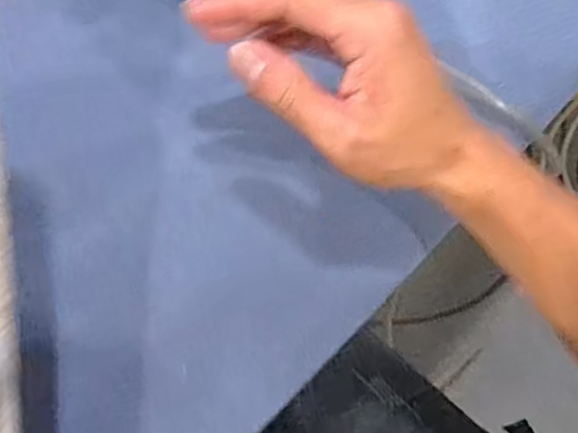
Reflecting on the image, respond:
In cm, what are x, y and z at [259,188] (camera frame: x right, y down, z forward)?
(-1.6, -1.7, 36.1)

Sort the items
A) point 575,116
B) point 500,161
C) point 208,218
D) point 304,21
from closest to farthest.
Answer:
1. point 304,21
2. point 500,161
3. point 208,218
4. point 575,116

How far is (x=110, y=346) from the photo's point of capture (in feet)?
1.14

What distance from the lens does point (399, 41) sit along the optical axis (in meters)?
0.26

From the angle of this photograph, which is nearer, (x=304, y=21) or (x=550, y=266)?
(x=304, y=21)

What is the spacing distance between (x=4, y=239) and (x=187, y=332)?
0.12 metres

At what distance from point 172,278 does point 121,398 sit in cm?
6.3

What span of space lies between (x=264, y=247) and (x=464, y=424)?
0.32 metres

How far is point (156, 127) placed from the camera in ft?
1.20

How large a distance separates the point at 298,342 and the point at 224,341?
0.04 m

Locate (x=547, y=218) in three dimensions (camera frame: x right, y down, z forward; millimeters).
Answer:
(120, 0, 287)

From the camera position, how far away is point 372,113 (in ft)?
0.86

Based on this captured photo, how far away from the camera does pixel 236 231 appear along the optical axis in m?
0.36

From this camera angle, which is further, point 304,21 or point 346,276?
point 346,276

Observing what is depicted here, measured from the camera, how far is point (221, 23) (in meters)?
0.27

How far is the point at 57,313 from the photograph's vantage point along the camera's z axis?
0.35m

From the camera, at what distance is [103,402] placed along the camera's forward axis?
1.124 feet

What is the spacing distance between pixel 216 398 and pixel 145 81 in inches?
7.03

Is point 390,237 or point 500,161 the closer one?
point 500,161

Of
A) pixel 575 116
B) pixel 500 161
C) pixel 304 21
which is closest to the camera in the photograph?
pixel 304 21

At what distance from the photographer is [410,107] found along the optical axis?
0.864 feet

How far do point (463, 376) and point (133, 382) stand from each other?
0.80 m

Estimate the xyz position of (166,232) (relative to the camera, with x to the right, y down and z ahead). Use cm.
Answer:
(-6.6, 0.7, 35.8)
